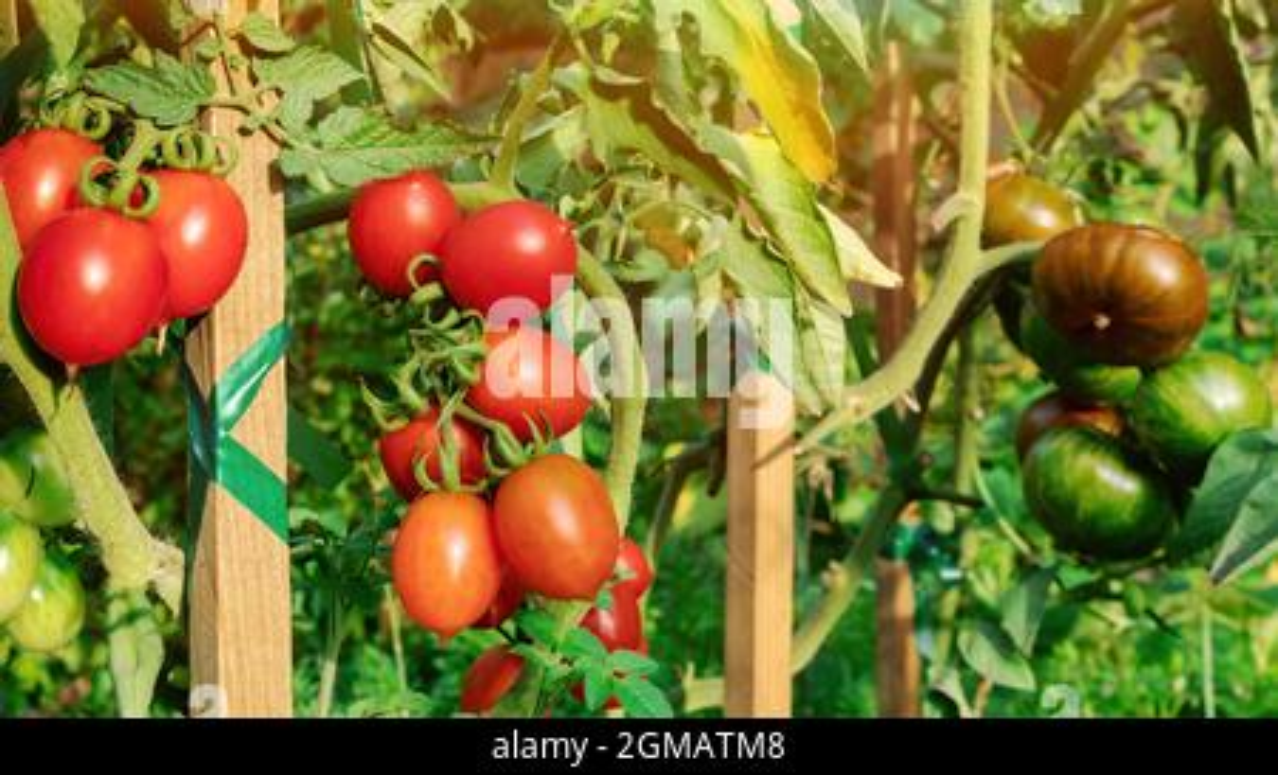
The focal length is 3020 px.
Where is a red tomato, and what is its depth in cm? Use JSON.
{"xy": [92, 288], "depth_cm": 98.0}
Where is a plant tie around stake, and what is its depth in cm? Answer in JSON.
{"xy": [222, 441], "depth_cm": 105.4}
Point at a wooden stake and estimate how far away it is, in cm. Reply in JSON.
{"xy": [890, 333], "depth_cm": 163.5}
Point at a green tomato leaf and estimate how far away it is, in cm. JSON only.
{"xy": [376, 149], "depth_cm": 106.6}
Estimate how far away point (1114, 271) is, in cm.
132.8
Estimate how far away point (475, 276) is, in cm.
104.0
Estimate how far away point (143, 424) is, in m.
2.181
